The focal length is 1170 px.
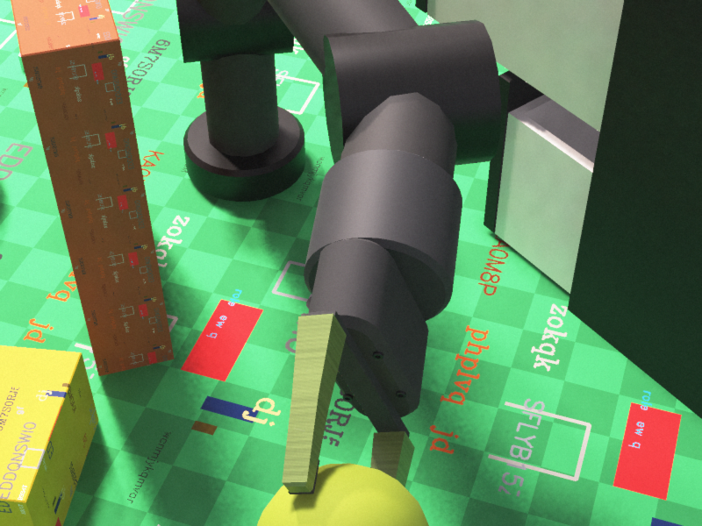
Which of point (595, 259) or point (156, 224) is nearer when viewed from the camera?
point (595, 259)

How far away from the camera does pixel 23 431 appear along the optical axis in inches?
28.87

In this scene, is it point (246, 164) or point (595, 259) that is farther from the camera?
point (246, 164)

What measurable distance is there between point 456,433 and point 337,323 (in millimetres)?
342

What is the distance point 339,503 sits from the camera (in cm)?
46.7

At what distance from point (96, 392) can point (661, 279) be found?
408mm

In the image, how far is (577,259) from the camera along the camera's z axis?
2.845 feet

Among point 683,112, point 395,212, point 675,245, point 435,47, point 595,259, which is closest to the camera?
point 395,212

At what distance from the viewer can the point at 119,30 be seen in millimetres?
1182

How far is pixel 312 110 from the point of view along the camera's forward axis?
3.565ft

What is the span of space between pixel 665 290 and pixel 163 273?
0.389 meters

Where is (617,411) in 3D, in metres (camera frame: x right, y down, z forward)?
(0.190, 0.106, 0.836)

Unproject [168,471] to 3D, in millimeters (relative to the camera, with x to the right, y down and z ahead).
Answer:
(-124, 142, 802)

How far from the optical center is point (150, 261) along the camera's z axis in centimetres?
79.8

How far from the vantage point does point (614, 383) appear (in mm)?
854

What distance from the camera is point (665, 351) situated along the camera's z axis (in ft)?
2.726

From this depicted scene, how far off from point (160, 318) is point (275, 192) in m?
0.200
